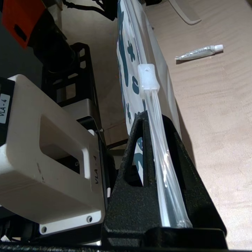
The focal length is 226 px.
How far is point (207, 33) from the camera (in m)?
0.371
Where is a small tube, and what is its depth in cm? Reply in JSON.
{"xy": [200, 52], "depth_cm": 34.9}
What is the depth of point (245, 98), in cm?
29.8
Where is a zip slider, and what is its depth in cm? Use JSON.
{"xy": [146, 78], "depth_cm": 11.1}
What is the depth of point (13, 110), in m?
0.259
